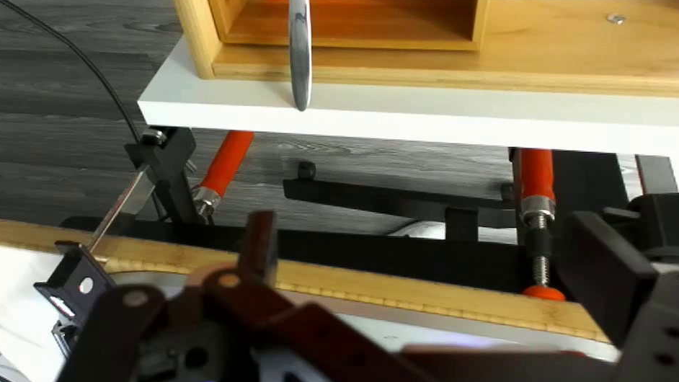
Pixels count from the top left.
When the spot at pixel <396, 249> and the spot at pixel <8, 127> are compared by camera distance, the farther is the spot at pixel <8, 127>.
Measured in 3D, the distance from the spot at pixel <56, 63> to the spot at pixel <160, 258> is 137 cm.
The distance separating the spot at pixel <8, 127> and the spot at pixel <396, 249> is roughly 174 cm.
The spot at pixel <89, 99> and the spot at pixel <532, 325> sit about 152 cm from each other.
Seen from the camera, of the spot at pixel <89, 99> and the spot at pixel <160, 258> the further one is the spot at pixel <89, 99>.
In this image, the depth of the spot at pixel <532, 325> is roughly 29 cm.
